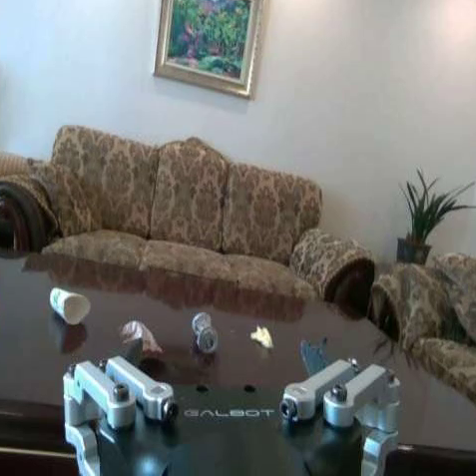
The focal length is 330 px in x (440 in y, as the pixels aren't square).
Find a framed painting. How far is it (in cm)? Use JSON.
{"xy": [209, 44], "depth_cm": 258.7}
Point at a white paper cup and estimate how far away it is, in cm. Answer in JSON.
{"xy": [71, 305], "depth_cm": 88.3}
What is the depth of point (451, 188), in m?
2.895
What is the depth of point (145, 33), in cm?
255.7
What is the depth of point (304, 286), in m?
1.948
